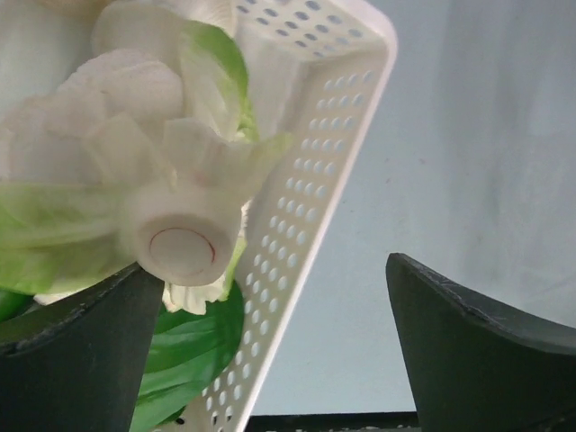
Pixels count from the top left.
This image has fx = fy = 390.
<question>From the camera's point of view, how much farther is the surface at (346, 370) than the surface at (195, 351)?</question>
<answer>0.129 m</answer>
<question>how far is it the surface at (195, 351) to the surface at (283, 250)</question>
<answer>0.080 m</answer>
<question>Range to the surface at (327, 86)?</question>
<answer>0.274 m</answer>
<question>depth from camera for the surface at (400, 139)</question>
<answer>0.328 m</answer>
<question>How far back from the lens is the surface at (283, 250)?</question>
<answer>0.250 m</answer>
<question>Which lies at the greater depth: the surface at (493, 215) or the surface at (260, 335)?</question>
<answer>the surface at (493, 215)</answer>
